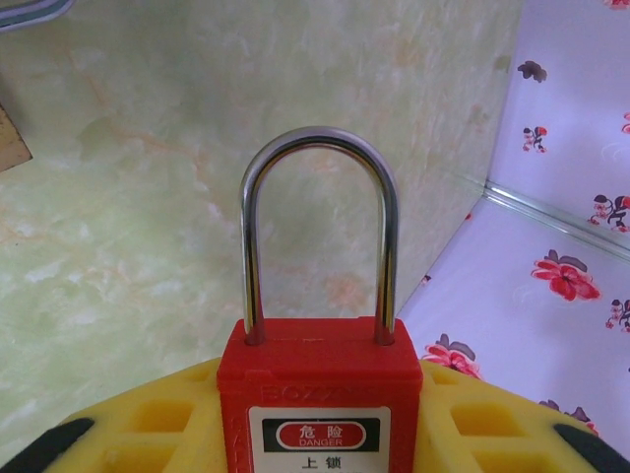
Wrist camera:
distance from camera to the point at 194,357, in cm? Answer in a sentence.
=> The point at 194,357 sits 29.2 cm from the camera.
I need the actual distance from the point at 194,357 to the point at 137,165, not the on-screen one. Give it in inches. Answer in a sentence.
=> The Euclidean distance from the point at 194,357 to the point at 137,165 measures 6.6 in.
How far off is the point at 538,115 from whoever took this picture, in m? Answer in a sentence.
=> The distance between the lens and the point at 538,115 is 0.623 m.
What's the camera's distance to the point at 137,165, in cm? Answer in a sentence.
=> The point at 137,165 appears at a camera distance of 18.1 cm.
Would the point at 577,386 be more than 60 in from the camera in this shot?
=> No
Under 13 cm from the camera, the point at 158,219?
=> No
